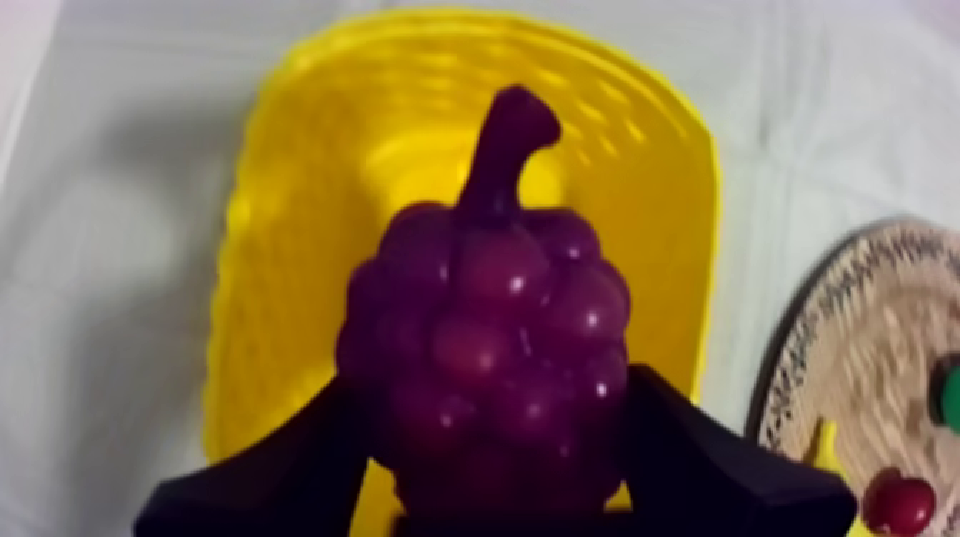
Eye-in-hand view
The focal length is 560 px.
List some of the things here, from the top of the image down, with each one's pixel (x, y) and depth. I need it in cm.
1. yellow plastic basket: [365, 119]; 27.9 cm
2. round patterned plate: [862, 347]; 33.3 cm
3. yellow toy banana: [825, 459]; 30.9 cm
4. red toy cherry: [896, 504]; 30.3 cm

